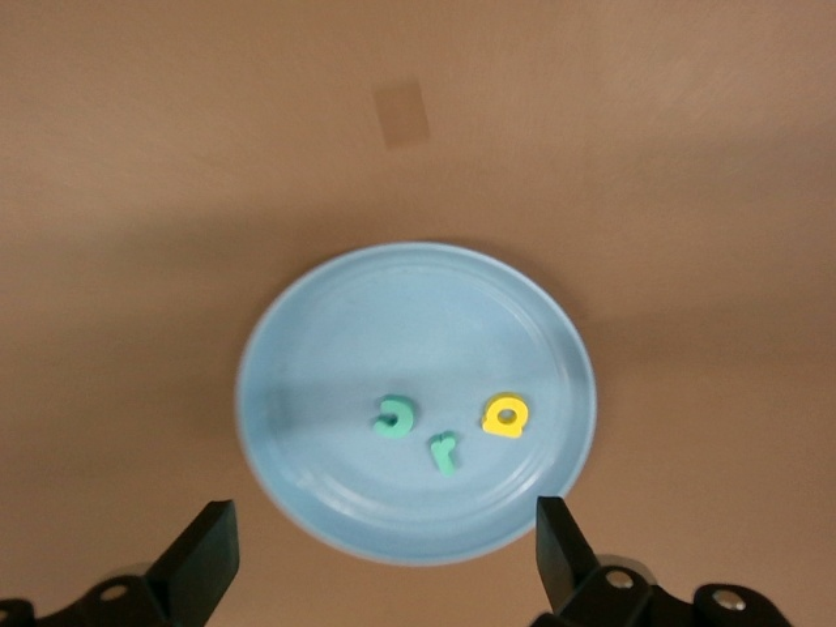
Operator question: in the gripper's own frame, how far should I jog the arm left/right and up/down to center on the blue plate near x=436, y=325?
Right by 1.8 centimetres and up by 4.8 centimetres.
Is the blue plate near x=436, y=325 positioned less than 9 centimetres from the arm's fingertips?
No.
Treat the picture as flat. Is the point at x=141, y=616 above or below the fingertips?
Below.
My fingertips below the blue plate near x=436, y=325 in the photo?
Yes.
